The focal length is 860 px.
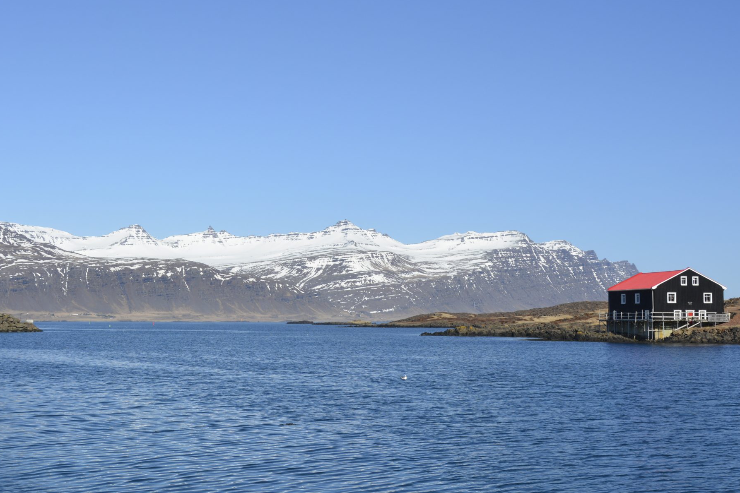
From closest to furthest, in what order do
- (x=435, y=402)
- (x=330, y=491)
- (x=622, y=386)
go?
(x=330, y=491) → (x=435, y=402) → (x=622, y=386)

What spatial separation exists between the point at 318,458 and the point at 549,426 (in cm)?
1497

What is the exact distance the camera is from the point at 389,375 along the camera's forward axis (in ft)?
258

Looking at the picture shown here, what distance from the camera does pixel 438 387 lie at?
66.5 meters

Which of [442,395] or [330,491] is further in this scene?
[442,395]

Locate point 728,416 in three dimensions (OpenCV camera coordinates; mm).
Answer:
(20233, 9587, 48997)

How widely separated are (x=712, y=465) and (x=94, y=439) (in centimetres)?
2639

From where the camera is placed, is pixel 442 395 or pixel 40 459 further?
pixel 442 395

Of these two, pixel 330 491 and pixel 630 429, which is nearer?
pixel 330 491

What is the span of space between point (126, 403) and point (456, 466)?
86.7ft

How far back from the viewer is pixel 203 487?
29.3 meters

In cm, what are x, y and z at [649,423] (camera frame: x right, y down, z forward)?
(1481, 938, 4586)

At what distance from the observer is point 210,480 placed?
30522 mm

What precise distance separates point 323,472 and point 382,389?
106ft

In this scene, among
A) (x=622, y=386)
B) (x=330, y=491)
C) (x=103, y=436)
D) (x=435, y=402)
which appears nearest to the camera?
(x=330, y=491)

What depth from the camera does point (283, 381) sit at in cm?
7042

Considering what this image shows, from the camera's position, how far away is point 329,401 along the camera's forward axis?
55.0 metres

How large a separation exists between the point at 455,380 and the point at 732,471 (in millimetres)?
40269

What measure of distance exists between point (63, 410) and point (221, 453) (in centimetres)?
1716

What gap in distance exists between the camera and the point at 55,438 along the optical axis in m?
38.8

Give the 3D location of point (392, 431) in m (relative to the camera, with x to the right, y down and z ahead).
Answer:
(1.11, 9.07, 42.13)

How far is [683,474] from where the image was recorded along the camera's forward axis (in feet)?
108

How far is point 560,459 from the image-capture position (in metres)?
35.5
